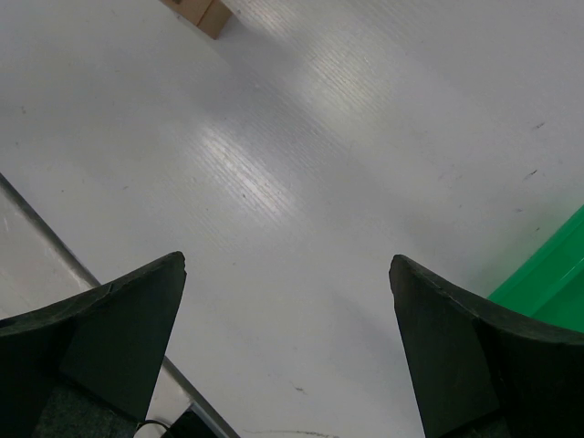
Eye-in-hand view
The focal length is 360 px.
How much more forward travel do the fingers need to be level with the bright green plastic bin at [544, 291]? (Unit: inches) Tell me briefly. 1.4 in forward.
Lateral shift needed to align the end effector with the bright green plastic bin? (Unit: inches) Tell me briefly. From here, 6.8 in to the right.
